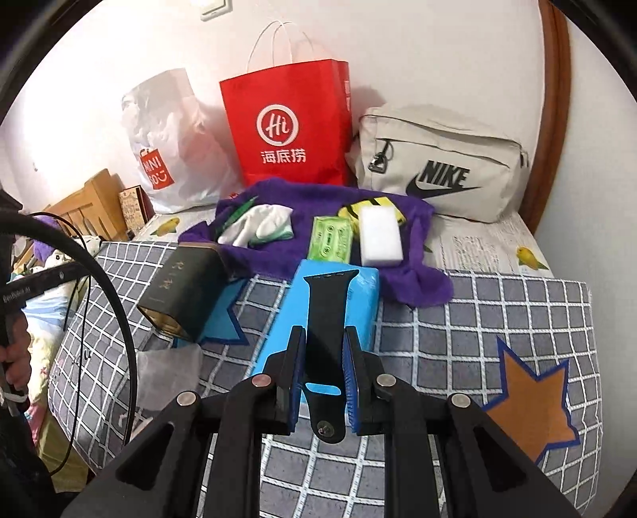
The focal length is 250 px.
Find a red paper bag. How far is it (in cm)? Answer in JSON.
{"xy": [290, 123], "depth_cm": 38.2}
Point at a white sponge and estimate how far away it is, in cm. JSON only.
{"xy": [378, 235], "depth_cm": 31.1}
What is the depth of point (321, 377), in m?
0.111
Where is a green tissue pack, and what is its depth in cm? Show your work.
Pixel: (331, 238)
Endpoints: (311, 235), (352, 242)
Size in pixels = sqrt((352 - 311)**2 + (242 - 235)**2) = 42 px
True size ~ 5.5 cm
Distance = focal length * true size / size in pixels = 250 * 5.5 / 42 = 32.7 cm
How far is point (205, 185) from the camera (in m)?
0.459
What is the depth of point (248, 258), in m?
0.319
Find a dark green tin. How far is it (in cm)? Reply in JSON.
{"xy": [183, 295], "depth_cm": 24.8}
